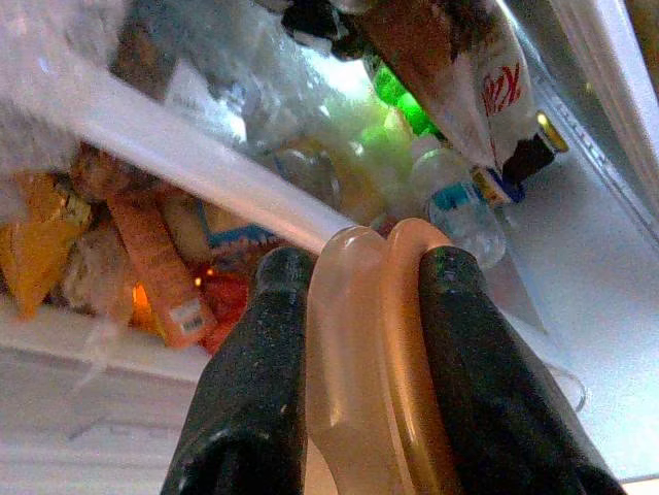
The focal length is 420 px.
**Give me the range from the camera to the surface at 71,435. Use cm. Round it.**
approx. 22 cm

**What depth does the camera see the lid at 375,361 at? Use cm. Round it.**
approx. 8 cm

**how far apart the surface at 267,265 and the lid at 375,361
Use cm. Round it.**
approx. 3 cm

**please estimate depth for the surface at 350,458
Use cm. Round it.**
approx. 7 cm

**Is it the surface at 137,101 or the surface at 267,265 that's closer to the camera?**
the surface at 267,265

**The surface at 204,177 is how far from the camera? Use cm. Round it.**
approx. 17 cm

